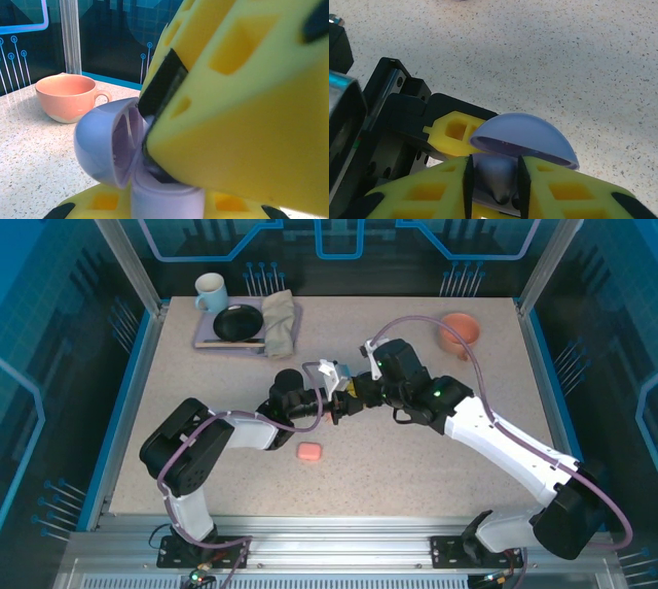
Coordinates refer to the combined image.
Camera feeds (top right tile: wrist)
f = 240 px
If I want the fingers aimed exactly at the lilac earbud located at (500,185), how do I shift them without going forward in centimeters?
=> right 0.2 centimeters and down 0.7 centimeters
